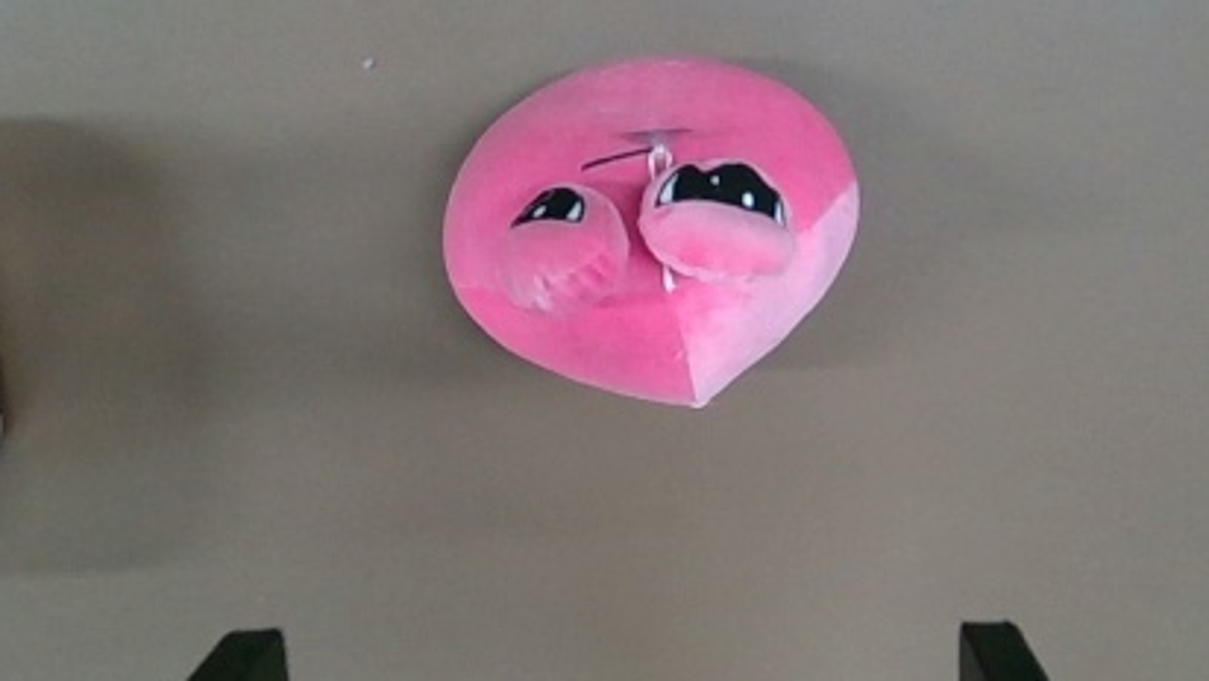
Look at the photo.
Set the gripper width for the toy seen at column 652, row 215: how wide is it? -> From the image, the width of the toy seen at column 652, row 215 is estimated at 0.169 m.
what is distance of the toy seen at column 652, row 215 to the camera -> From where the picture was taken, the toy seen at column 652, row 215 is about 0.418 m away.
